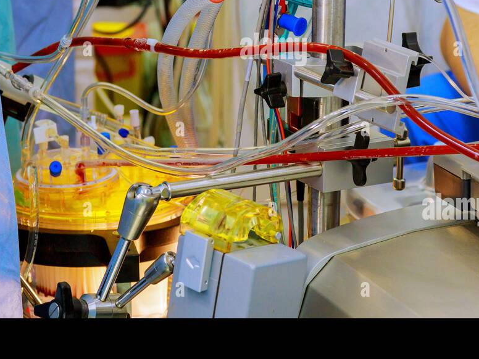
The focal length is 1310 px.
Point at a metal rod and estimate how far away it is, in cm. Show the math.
Position in the image: (237, 181)
Opposite edges: (155, 189), (321, 169)
Span in pixels = sqrt((321 - 155)^2 + (189 - 169)^2) = 167 px
True span ≈ 14.5 cm
Depth = focal length * true span / span in pixels = 1310 * 14.5 / 167 = 113.7 cm
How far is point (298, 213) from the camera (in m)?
1.279
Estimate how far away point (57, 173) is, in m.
1.284
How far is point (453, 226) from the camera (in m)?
1.191
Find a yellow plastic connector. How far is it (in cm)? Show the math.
Position in the image: (231, 221)
Opposite edges: (182, 212), (281, 231)
Span in pixels = sqrt((281 - 182)^2 + (231 - 212)^2) = 101 px
True span ≈ 8.5 cm
Depth = focal length * true span / span in pixels = 1310 * 8.5 / 101 = 110.2 cm
